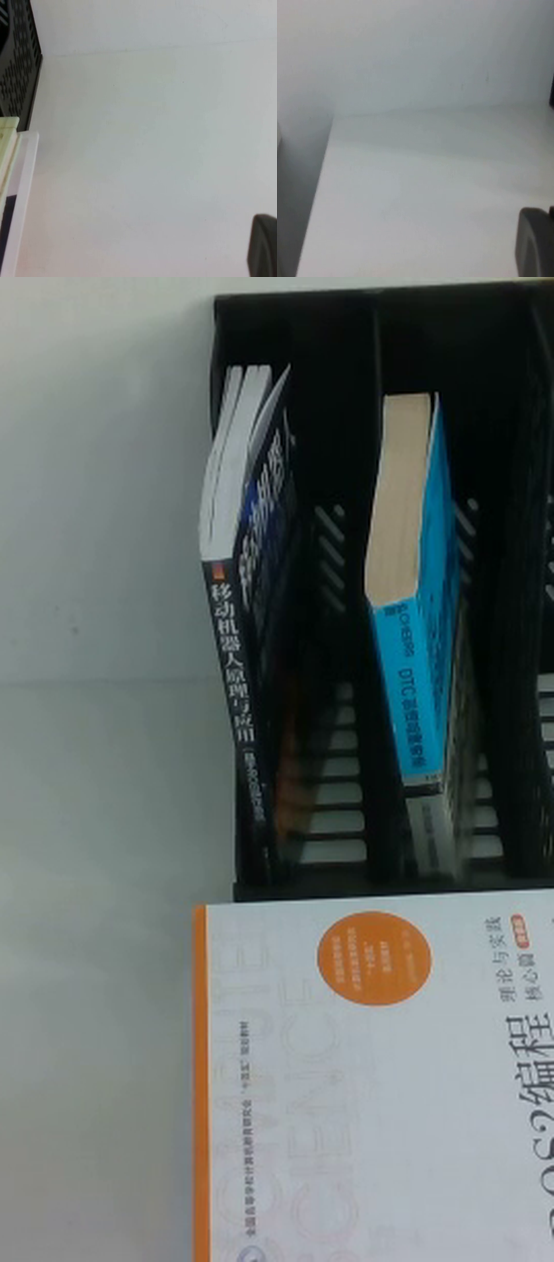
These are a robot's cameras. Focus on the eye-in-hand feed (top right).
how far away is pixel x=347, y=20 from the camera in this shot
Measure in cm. It's roughly 54.3cm from the lens.
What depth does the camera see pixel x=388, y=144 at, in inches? 21.5in from the camera.
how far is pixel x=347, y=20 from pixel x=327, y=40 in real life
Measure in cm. 4.5cm
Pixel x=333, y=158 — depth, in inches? Its depth is about 20.4in.
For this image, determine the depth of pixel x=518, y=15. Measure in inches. Maybe 22.3in.
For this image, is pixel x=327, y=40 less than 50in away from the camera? Yes
